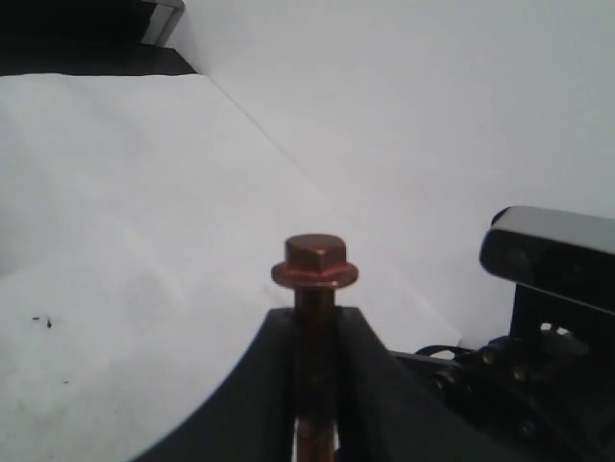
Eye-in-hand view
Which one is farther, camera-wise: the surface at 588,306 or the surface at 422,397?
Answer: the surface at 588,306
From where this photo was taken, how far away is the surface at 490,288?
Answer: 67.2 centimeters
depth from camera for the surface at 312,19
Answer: 66.2 centimeters
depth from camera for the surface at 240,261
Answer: 53.5 centimeters
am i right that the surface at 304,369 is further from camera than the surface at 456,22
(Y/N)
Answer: N
